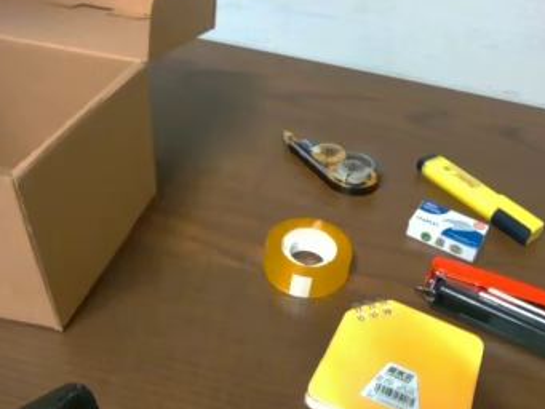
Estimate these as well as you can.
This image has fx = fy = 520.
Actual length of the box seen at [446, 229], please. Approximately 5.1 centimeters.
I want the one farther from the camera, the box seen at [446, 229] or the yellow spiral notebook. The box.
